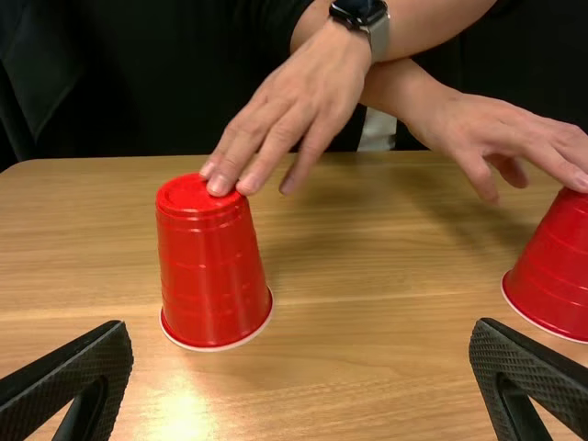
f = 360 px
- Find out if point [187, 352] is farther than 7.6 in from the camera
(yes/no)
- yes
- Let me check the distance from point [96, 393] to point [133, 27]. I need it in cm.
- 61.0 cm
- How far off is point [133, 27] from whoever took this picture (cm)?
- 53.9 cm
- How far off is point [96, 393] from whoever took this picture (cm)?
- 6.8 cm
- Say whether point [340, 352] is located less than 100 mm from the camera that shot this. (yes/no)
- no
